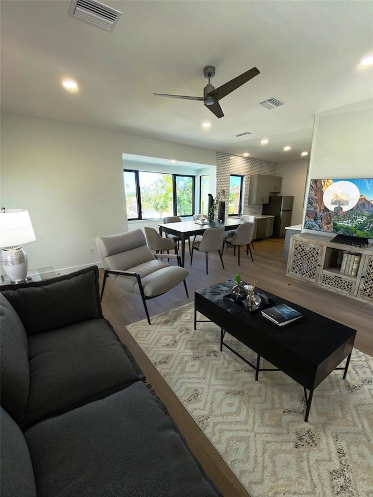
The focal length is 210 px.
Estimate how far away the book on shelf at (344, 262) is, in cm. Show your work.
Endpoints: (345, 252), (342, 272)
Actual span ≈ 29.3 cm
Span in pixels = √((345 − 342)² + (272 − 252)²) = 20 px
Depth = focal length × actual span ÷ span in pixels = 210 × 29.3 ÷ 20 = 307.6 cm
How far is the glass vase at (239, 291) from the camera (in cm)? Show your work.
Endpoints: (239, 283), (239, 302)
Actual span ≈ 17.0 cm
Span in pixels = 302 − 283 = 19 px
Depth = focal length × actual span ÷ span in pixels = 210 × 17.0 ÷ 19 = 187.9 cm
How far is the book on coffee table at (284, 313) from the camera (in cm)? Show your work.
Endpoints: (261, 311), (302, 316)
Actual span ≈ 32.0 cm
Span in pixels = √((302 − 261)² + (316 − 311)²) = 41 px
Depth = focal length × actual span ÷ span in pixels = 210 × 32.0 ÷ 41 = 163.9 cm
